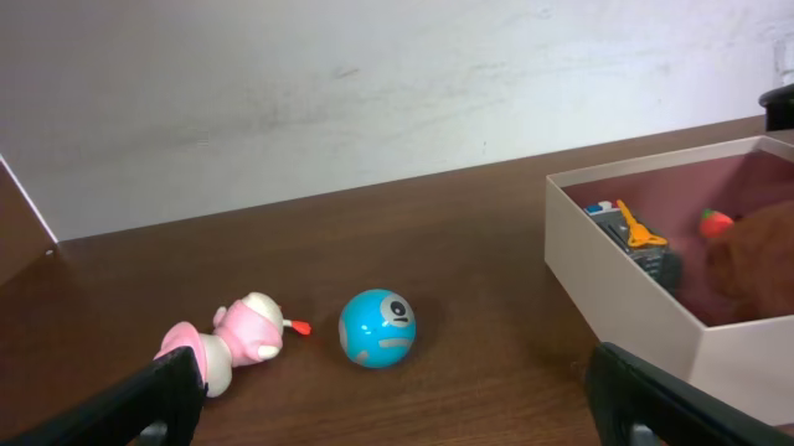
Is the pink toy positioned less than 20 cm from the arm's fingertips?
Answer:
Nope.
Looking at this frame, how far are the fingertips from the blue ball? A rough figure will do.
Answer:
The blue ball sits 20 cm from the gripper's fingertips.
